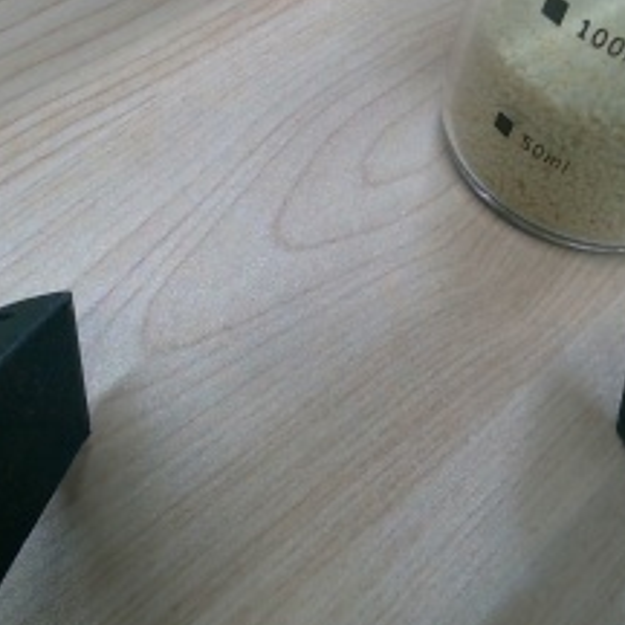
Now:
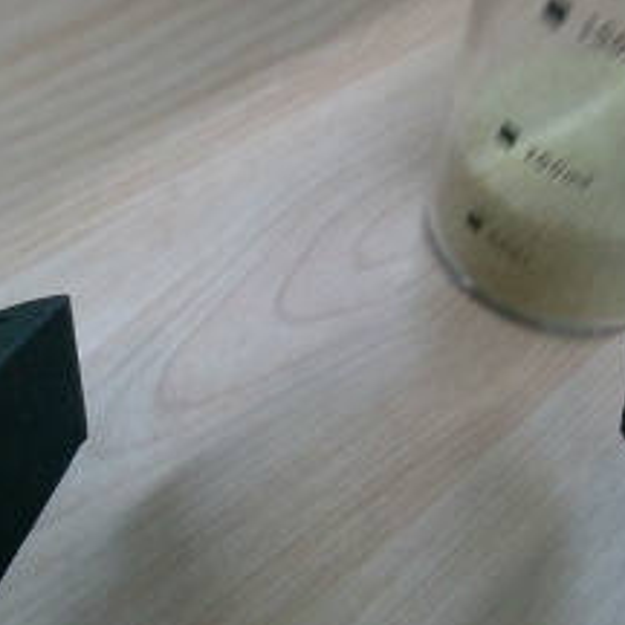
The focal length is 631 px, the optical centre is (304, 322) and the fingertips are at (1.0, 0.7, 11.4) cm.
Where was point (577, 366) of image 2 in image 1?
[617, 289]
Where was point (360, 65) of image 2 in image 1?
out of view
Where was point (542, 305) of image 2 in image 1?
[579, 221]
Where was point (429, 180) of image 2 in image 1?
[444, 84]
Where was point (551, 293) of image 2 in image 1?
[591, 207]
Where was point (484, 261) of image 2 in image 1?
[512, 173]
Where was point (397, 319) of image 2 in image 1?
[412, 243]
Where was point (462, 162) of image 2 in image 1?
[489, 54]
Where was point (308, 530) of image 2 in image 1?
[320, 483]
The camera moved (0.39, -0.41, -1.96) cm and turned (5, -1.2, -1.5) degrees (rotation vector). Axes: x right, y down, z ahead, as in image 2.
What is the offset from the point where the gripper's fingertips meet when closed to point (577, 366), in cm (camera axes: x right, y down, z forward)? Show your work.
Match in image 1: (617, 289)
Lens distortion: small
With the camera's turn undone = (617, 289) rotated by (-5, 1.2, 1.5) degrees = (634, 353)
Disparity in x = 634 - 577 = 57 px
Pixels from centre = 634 - 304 = 330 px
Depth = (focal length * move right - pixels from centre * move ahead) / disparity = (631 * 0.39 - 330 * (-1.96)) / 57 = (246.09 - (-646.8)) / 57 = 892.89 / 57 = 15.7 cm
Right of the camera = (x - centre x) * depth / focal length = (577 - 304) * 15.7 / 631 = 6.8 cm
Down from the camera = (y - centre y) * depth / focal length = (366 - 322) * 15.7 / 631 = 1.1 cm
From the fingertips = (right, down, depth) - fingertips = (6.8, 1.1, 15.7) - (1.0, 0.7, 11.4) = (5.8, 0.4, 4.3) cm
Between the fingers? no
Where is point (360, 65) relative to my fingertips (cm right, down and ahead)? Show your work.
Match in image 1: out of view, so can't triangulate
Depth by eye ≈ 21.5 cm
Right of the camera = (x - centre x) * depth / focal length = (360 - 304) * 21.5 / 631 = 1.9 cm
Down from the camera = (y - centre y) * depth / focal length = (65 - 322) * 21.5 / 631 = -8.8 cm
From the fingertips = (right, down, depth) - fingertips = (1.9, -8.8, 21.5) - (1.0, 0.7, 11.4) = (0.9, -9.5, 10.1) cm
Between the fingers? no
